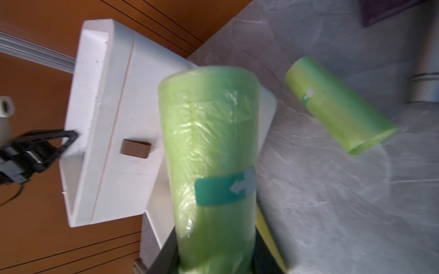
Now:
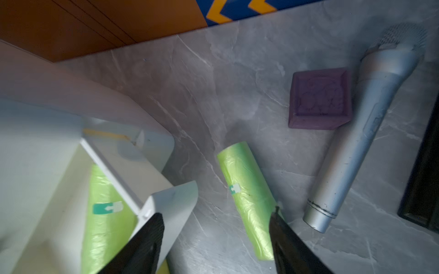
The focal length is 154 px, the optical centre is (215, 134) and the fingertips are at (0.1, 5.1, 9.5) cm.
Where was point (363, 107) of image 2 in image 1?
out of view
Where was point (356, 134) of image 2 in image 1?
out of view
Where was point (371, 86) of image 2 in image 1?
out of view
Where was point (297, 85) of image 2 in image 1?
out of view
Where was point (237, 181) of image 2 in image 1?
[309, 86]
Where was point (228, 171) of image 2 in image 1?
[297, 83]
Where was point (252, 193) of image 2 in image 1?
[327, 90]
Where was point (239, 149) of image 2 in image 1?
[304, 60]
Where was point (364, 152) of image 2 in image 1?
out of view
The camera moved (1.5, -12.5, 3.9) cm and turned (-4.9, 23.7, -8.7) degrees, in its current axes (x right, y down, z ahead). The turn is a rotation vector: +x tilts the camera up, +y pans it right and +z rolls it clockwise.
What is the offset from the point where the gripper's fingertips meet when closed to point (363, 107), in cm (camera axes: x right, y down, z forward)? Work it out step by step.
Same point in image 1: out of view, so can't triangulate
Estimated depth ≈ 17.6 cm
Right of the camera ≈ 17.0 cm
Down from the camera ≈ -2.9 cm
From the fingertips = (right, down, depth) - fingertips = (17.0, -2.9, 17.6) - (0.1, 5.1, 9.5) = (16.9, -8.0, 8.1) cm
Would the fingertips close on that exact spot? no
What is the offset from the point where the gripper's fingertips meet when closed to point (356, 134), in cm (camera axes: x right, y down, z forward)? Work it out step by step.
Same point in image 1: out of view, so can't triangulate
Estimated depth ≈ 17.6 cm
Right of the camera = (x - centre x) × depth / focal length = (356 - 215) × 17.6 / 154 = 16.1 cm
Down from the camera = (y - centre y) × depth / focal length = (134 - 134) × 17.6 / 154 = 0.0 cm
From the fingertips = (right, down, depth) - fingertips = (16.1, 0.0, 17.6) - (0.1, 5.1, 9.5) = (16.0, -5.1, 8.1) cm
Would the fingertips close on that exact spot? no
